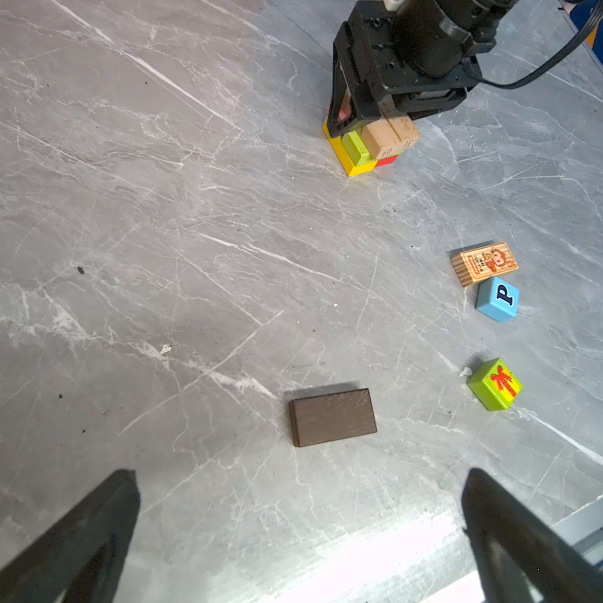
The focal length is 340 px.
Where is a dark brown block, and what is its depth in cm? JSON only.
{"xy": [333, 416], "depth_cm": 24.1}
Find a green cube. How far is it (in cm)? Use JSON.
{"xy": [495, 383], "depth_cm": 27.6}
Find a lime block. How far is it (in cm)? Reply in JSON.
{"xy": [354, 146], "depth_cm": 31.7}
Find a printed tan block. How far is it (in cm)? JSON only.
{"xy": [485, 264], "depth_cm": 32.3}
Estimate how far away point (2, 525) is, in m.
0.19
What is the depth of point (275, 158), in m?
0.33
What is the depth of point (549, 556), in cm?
6.6
